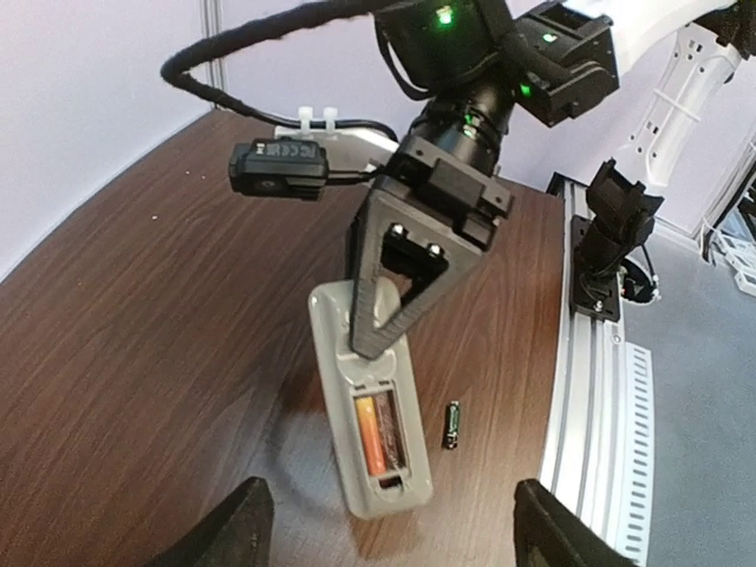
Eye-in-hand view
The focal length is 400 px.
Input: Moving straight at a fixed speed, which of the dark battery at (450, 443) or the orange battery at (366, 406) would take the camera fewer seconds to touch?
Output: the orange battery
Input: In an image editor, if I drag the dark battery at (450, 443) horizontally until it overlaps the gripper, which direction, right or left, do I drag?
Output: left
